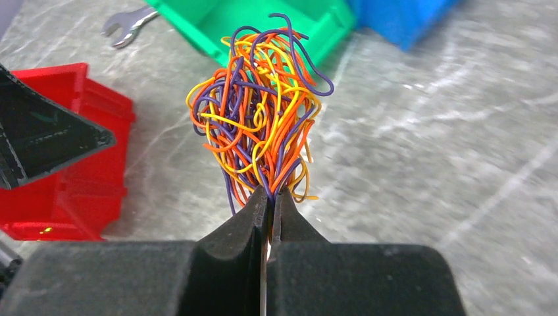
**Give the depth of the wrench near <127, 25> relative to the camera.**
14.7 inches

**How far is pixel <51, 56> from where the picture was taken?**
15.9 inches

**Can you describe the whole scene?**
Black gripper fingers at the bottom of the view are pinching a messy bunch of thin orange, yellow and purple strands. Below is a shiny grey marbled surface with light reflecting off it. A red bin sits on the left, a green bin and something blue are at the top, and a silver wrench lies near the upper left.

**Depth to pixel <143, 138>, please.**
13.4 inches

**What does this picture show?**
A black gripper holds a tangled bundle of orange, yellow and purple strands above a grey marbled surface with colored bins and a wrench around it.

